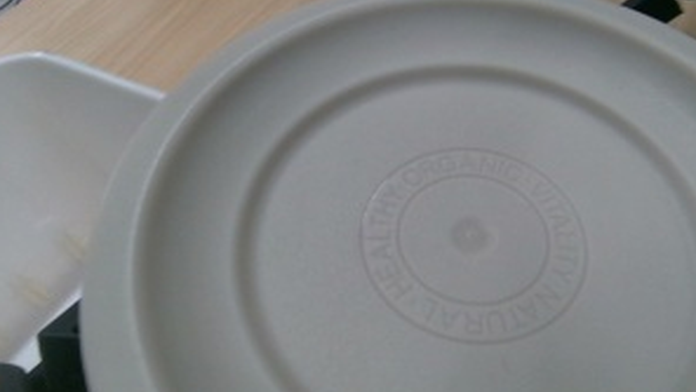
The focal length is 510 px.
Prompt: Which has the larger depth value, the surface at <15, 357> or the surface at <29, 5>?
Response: the surface at <29, 5>

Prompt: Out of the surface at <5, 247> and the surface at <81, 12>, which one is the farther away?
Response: the surface at <81, 12>

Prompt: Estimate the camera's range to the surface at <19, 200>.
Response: 217 mm

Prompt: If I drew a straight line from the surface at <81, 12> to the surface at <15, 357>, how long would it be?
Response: 282 mm

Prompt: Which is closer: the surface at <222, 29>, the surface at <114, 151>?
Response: the surface at <114, 151>

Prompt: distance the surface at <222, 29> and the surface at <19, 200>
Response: 196 mm

